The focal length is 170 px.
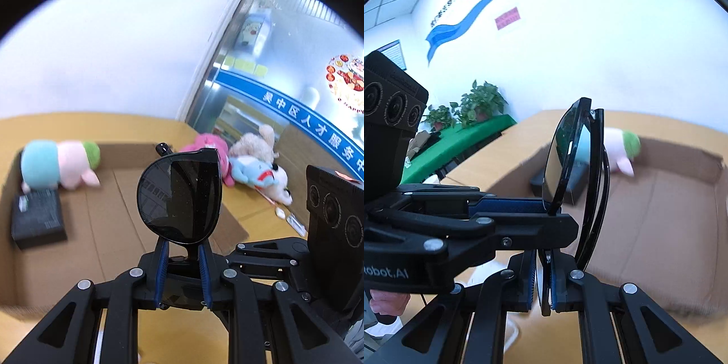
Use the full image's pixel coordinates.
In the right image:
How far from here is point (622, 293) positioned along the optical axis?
0.061 meters

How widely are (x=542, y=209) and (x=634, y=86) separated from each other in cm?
85.6

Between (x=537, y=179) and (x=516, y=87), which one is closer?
(x=537, y=179)

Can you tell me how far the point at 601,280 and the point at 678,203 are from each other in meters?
0.225

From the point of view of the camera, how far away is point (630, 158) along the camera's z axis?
0.349 metres

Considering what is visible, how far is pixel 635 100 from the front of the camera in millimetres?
710

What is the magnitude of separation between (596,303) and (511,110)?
134.4cm

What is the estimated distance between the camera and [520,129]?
2.778 ft

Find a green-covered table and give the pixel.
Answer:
[457, 151]

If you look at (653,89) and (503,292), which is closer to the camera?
(503,292)

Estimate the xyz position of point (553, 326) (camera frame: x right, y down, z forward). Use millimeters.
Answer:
(11, 194, 175)

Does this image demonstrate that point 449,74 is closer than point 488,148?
No

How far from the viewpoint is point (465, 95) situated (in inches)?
44.08

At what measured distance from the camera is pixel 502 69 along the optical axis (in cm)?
101.8

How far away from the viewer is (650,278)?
19.1 cm

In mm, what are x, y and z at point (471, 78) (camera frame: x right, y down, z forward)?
(-633, -916, 1221)

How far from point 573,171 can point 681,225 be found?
247 mm

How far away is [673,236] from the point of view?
0.230 metres
